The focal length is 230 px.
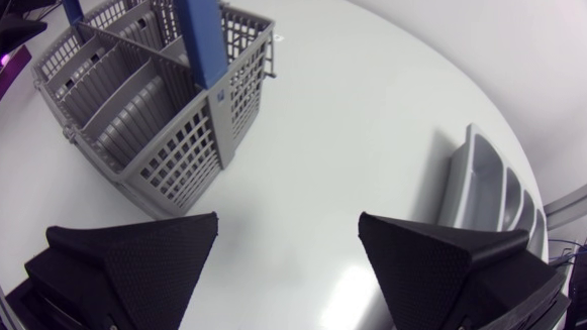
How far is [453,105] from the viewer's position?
1.103 ft

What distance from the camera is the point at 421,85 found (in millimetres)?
336

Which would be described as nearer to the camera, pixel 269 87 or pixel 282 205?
pixel 282 205

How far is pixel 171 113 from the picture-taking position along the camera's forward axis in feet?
0.553

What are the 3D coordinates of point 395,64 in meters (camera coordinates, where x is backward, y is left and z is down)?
(-0.344, -0.178, -0.175)

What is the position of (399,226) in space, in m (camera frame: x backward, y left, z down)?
(-0.070, -0.036, 0.021)

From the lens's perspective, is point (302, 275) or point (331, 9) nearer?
point (302, 275)

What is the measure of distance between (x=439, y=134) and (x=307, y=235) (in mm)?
252

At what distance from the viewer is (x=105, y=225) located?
0.552ft

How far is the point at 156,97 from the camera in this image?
0.146 metres

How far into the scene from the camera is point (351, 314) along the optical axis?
0.180 meters

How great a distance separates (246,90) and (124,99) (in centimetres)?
9.5

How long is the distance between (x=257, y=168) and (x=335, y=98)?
0.451 ft

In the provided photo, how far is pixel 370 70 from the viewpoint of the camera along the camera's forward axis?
0.320m

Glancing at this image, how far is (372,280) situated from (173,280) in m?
0.194

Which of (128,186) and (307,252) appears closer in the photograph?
(128,186)

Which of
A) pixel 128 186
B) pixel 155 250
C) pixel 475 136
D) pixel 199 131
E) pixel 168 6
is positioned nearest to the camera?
pixel 155 250

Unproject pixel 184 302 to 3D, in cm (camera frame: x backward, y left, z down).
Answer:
(-6.7, 4.0, 5.1)

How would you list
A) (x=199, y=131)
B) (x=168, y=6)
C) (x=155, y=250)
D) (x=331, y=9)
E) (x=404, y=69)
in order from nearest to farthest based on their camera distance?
(x=155, y=250) < (x=199, y=131) < (x=168, y=6) < (x=404, y=69) < (x=331, y=9)

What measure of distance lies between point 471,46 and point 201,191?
60.7 centimetres

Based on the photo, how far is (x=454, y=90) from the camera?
0.360 meters

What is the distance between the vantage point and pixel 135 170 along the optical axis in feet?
0.295

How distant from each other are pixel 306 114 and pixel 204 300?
0.728ft
